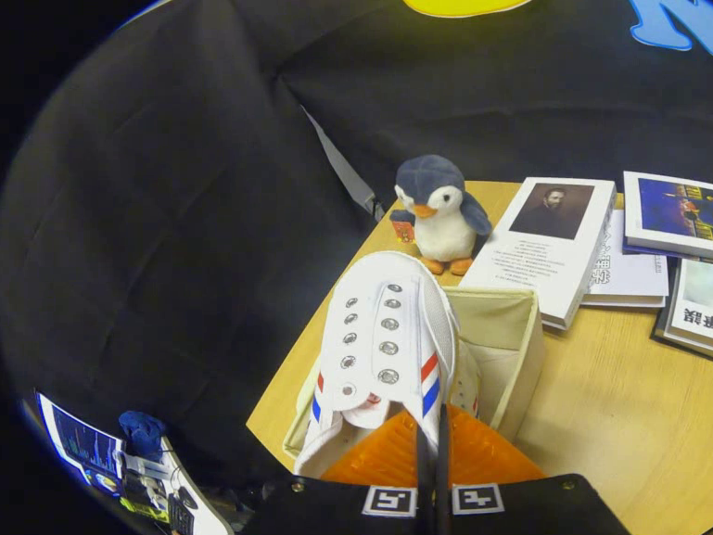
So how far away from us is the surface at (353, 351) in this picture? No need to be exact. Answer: The surface at (353, 351) lies at roughly 14 cm from the camera.
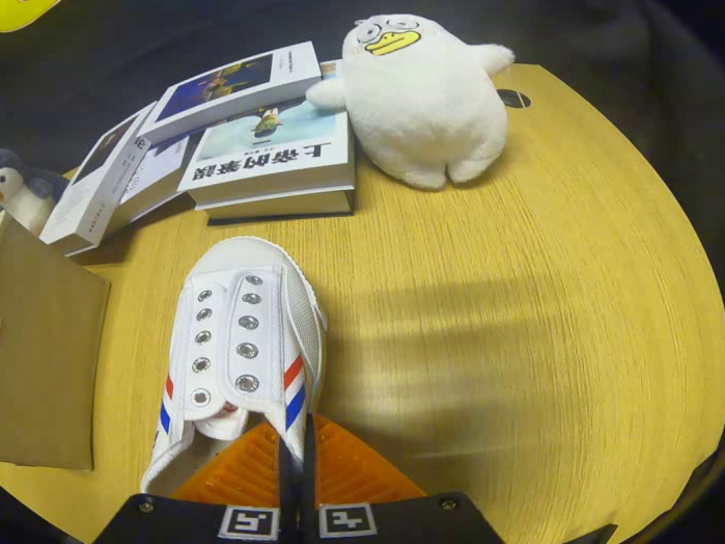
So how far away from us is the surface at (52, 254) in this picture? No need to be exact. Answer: The surface at (52, 254) lies at roughly 25 cm from the camera.
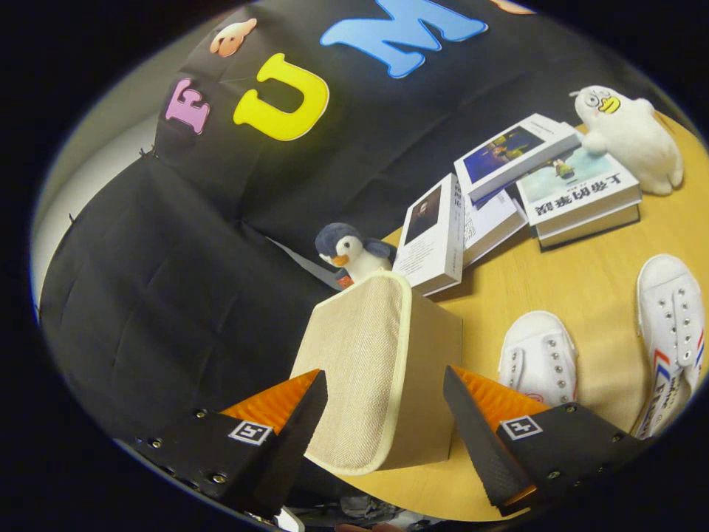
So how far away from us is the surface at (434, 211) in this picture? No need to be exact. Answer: The surface at (434, 211) lies at roughly 44 cm from the camera.
